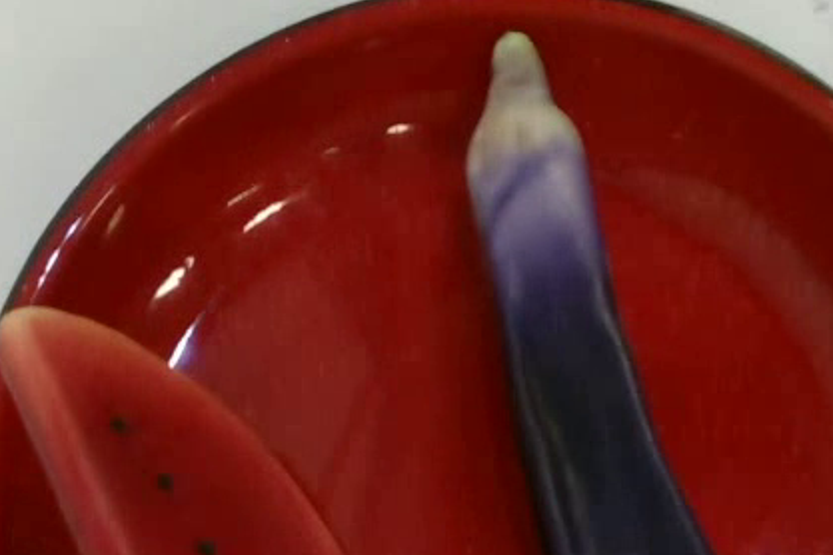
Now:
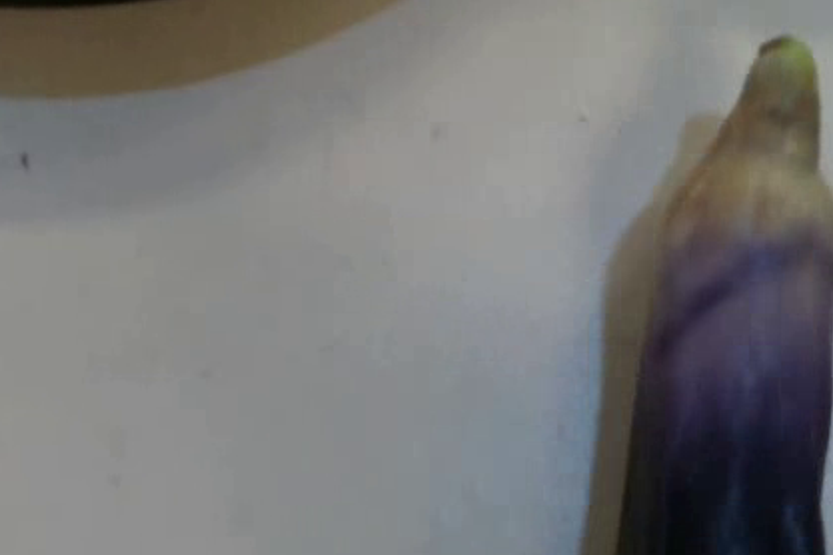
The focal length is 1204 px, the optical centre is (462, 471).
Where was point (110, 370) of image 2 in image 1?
out of view
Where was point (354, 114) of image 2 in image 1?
out of view
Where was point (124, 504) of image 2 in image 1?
out of view
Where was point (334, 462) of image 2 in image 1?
out of view
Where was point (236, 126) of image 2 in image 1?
out of view
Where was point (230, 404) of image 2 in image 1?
out of view
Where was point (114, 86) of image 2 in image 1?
out of view
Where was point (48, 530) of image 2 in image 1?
out of view
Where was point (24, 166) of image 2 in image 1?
out of view
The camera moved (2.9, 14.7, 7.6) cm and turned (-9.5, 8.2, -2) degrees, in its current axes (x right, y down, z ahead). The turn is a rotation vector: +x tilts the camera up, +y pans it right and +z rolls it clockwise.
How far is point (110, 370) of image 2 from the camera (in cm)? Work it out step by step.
Same point in image 1: out of view, so can't triangulate
Depth ≈ 21.6 cm
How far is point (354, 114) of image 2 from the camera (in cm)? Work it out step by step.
Same point in image 1: out of view, so can't triangulate
Depth ≈ 22.0 cm
